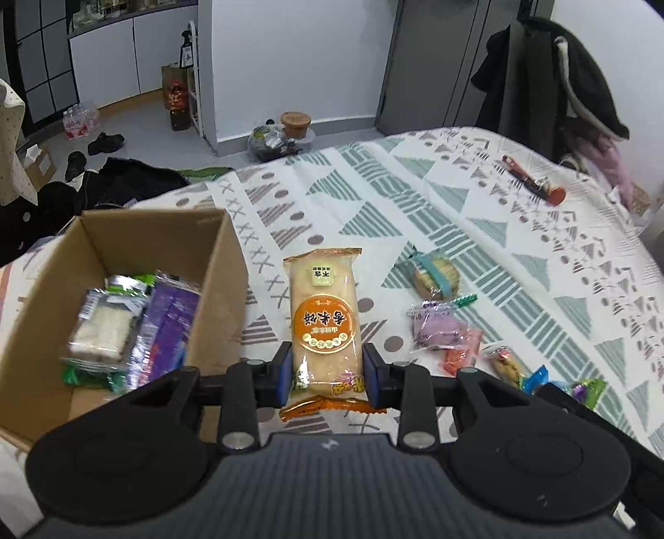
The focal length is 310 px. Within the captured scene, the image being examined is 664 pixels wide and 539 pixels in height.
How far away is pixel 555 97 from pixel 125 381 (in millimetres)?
880

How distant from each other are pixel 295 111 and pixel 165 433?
1.537 metres

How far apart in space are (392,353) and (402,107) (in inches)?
61.78

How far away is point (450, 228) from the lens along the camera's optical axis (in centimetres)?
38.0

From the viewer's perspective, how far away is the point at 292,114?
1.268 m

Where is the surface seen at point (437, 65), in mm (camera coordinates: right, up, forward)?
(509, 986, 1139)

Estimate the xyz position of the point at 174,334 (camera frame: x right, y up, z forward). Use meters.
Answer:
(-0.120, -0.046, 0.218)

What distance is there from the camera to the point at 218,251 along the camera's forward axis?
0.639 feet

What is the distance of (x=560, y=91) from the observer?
1.782ft

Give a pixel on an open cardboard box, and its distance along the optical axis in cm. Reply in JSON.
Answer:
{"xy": [216, 265], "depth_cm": 19.1}

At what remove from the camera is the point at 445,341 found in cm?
24.7

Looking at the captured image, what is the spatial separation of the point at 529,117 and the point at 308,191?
2.116 feet

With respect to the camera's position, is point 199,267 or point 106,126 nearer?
point 199,267

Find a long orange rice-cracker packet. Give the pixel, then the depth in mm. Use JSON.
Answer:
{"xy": [325, 319], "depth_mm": 146}

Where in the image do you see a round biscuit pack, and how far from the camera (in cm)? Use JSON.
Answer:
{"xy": [436, 278], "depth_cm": 29.7}

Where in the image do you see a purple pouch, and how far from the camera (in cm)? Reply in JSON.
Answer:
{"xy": [436, 328], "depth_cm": 25.0}

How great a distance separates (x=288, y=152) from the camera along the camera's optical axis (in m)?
1.311

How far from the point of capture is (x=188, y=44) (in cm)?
105.9

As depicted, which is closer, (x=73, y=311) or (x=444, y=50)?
(x=73, y=311)

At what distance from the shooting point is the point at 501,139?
597 millimetres

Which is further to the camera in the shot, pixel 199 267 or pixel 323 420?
pixel 199 267

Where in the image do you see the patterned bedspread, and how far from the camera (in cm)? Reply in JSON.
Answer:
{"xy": [519, 249], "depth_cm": 36.5}
